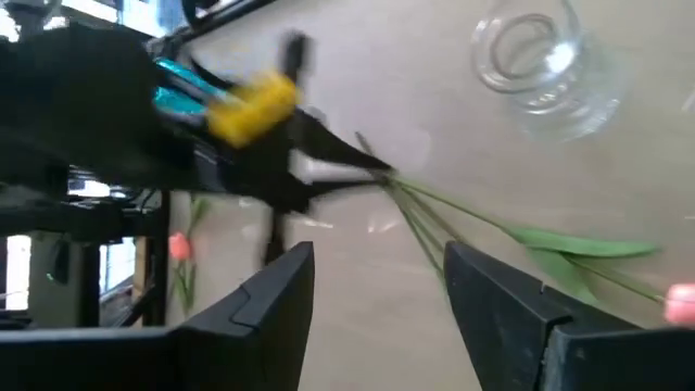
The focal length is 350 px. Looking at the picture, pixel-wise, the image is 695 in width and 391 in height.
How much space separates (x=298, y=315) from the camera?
0.081 m

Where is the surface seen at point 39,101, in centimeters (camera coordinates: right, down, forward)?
(-13.0, -3.9, 14.4)

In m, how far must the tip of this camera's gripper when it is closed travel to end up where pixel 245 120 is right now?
0.117

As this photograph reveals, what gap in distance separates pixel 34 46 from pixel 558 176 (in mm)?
324

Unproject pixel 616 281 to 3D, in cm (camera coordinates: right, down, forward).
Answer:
(18.7, 6.2, 24.9)

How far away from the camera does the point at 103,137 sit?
0.517 feet

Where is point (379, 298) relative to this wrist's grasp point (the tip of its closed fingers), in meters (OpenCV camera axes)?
(0.016, 0.092, 0.269)

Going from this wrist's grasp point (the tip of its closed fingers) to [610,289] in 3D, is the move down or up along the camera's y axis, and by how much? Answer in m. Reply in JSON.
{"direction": "down", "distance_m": 0.049}

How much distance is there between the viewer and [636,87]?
24.5 centimetres

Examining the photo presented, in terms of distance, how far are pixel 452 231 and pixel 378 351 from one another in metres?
0.156

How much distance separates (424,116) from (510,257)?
0.511 feet

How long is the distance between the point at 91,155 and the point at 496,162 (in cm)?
28.4

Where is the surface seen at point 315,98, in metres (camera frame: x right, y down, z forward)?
(-0.050, -0.125, 0.453)

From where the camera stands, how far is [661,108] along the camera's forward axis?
0.775 feet

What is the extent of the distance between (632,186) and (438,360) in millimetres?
218

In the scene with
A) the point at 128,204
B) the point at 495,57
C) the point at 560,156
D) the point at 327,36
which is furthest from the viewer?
the point at 128,204

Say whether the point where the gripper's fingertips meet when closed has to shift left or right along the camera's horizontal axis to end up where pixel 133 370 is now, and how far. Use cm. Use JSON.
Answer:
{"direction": "left", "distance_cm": 3.3}

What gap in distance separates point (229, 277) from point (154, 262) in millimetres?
241

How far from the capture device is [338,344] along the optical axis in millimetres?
414

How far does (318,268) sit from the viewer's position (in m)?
0.439

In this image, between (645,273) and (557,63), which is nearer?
(645,273)

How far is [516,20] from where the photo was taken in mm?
298

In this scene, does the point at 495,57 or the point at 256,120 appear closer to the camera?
the point at 256,120

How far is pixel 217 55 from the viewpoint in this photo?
2.016 ft

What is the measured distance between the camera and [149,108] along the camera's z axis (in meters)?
0.172

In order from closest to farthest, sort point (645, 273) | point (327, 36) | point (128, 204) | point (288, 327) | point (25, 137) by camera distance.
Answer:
1. point (288, 327)
2. point (25, 137)
3. point (645, 273)
4. point (327, 36)
5. point (128, 204)
